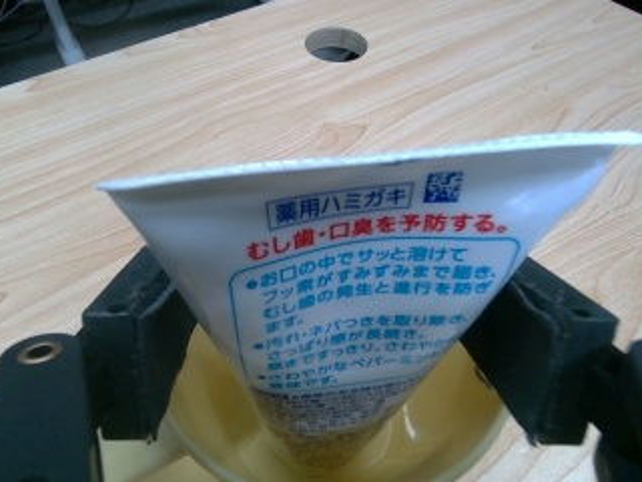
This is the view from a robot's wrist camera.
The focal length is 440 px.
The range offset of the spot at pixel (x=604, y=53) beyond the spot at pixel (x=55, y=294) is 156 mm.
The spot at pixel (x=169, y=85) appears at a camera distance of 303 mm.
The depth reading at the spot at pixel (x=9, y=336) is 191 mm.
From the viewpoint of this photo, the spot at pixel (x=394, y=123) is 296 mm away.
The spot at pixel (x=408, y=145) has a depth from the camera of 284 mm.
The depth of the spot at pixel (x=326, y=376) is 66 mm.
